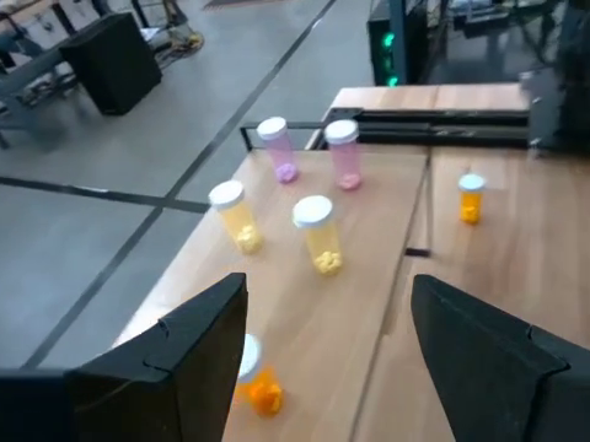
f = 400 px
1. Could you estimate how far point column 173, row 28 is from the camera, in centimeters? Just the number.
369.2
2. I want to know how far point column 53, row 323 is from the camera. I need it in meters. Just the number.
1.694
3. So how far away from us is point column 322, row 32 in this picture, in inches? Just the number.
126.1
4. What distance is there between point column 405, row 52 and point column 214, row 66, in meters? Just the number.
2.094
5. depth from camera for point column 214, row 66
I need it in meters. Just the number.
3.257
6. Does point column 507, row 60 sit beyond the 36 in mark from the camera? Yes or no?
yes
